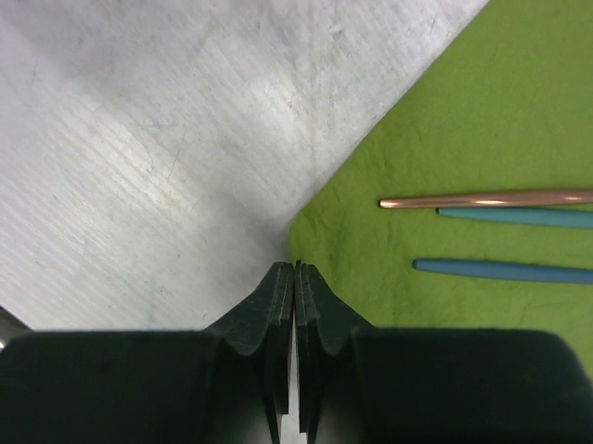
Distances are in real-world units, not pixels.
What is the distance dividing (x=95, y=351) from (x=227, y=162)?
12.8 cm

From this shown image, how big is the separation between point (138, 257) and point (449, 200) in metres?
0.140

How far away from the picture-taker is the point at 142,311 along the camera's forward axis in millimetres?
163

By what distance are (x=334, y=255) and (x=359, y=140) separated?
5.3 cm

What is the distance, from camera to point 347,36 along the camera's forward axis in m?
0.149

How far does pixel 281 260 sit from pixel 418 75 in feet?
0.331

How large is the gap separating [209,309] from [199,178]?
0.060 metres

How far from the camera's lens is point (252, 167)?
0.511 feet

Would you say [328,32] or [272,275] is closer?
[272,275]

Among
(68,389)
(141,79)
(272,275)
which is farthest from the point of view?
(141,79)

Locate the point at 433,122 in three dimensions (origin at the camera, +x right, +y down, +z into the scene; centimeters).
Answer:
(6.1, -4.4, 16.1)

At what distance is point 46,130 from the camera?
0.464ft

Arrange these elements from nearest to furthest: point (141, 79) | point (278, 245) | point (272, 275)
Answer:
point (272, 275) → point (141, 79) → point (278, 245)

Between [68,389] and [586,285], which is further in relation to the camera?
[586,285]

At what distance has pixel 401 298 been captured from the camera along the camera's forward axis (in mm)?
177

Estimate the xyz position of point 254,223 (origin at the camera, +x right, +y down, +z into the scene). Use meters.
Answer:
(-0.018, 0.001, 0.162)

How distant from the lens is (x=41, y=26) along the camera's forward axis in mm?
133

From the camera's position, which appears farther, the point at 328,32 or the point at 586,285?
the point at 586,285

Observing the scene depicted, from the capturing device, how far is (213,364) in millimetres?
34

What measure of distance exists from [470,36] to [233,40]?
100mm

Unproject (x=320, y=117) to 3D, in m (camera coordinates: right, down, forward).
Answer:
(0.010, -0.045, 0.155)

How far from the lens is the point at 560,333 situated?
19.7 cm

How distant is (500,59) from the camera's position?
6.26 inches
